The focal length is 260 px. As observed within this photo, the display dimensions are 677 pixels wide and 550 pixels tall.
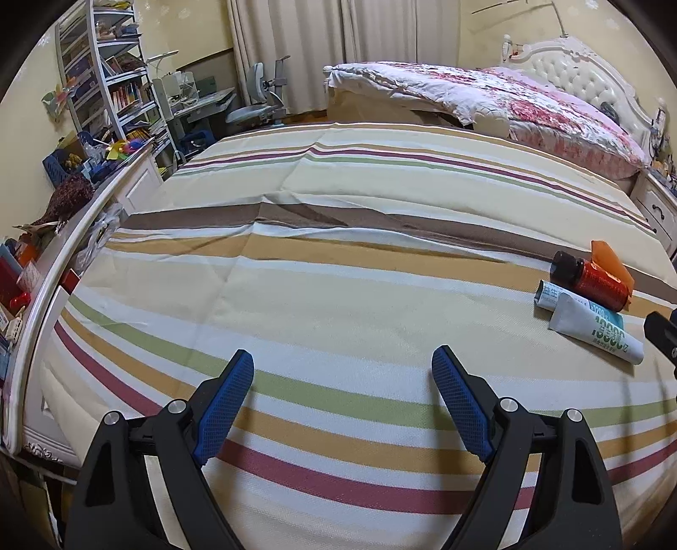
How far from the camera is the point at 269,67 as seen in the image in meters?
1.75

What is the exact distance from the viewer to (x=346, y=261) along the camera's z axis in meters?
0.17

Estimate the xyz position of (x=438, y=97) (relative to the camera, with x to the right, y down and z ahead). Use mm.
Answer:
(271, -528, 554)

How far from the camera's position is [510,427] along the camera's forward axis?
0.06 meters

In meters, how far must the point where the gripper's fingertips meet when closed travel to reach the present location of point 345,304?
0.03

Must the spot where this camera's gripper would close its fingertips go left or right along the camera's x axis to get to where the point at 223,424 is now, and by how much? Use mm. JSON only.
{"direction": "left", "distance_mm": 42}

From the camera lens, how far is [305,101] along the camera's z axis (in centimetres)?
219.9

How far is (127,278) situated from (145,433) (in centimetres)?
19.3

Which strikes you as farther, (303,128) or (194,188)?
(303,128)

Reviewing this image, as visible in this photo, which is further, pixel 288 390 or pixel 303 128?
pixel 303 128

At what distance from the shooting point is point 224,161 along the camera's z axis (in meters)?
0.31

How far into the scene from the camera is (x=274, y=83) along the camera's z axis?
63.29 inches

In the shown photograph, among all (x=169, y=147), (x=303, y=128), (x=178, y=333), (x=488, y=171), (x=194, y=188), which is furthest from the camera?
(x=169, y=147)

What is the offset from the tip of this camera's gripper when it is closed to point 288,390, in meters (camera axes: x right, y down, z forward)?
(-0.026, 0.017, -0.013)

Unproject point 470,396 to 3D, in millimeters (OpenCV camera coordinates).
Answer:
(44, 38, 76)

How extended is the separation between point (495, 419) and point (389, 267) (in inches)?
4.38

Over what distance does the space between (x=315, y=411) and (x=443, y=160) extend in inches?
10.70

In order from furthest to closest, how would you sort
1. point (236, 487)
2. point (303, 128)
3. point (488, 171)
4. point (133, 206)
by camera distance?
point (133, 206)
point (303, 128)
point (488, 171)
point (236, 487)

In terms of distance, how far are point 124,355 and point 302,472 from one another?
0.484 ft

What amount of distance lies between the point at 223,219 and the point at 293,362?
0.15 meters

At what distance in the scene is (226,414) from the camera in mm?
81

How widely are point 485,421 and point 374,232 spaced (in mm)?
143

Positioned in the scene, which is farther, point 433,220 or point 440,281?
point 433,220

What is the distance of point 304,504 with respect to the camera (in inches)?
3.22

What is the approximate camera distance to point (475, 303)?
0.14 metres

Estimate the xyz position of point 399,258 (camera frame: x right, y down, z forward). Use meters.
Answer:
(0.037, -0.017, 0.164)

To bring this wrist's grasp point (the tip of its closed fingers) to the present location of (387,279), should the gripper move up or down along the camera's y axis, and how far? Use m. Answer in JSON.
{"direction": "up", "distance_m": 0.038}
